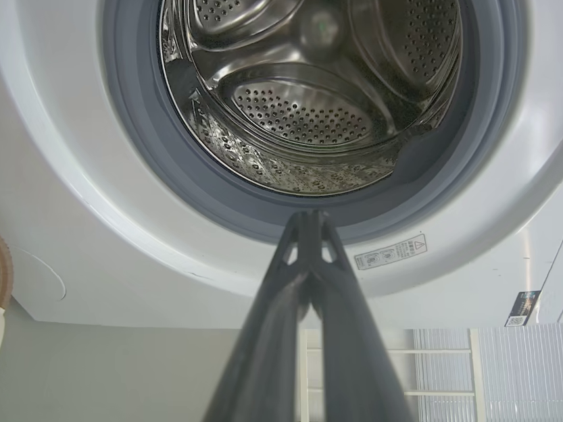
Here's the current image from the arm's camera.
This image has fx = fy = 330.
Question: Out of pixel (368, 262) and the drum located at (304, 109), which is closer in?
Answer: Pixel (368, 262).

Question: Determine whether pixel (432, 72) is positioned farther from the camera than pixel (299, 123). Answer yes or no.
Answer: No.

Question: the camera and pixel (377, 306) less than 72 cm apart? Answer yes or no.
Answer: Yes.

